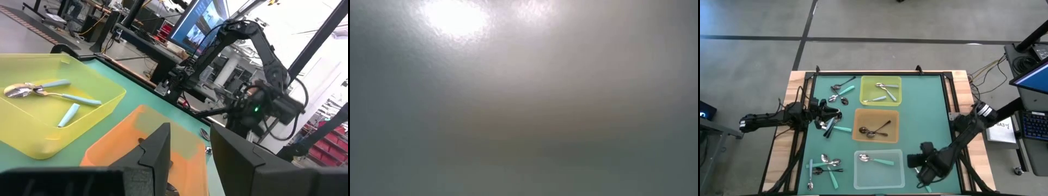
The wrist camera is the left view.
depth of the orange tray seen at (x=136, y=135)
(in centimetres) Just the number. 43.4
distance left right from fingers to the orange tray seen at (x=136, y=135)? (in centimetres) 10.8 left
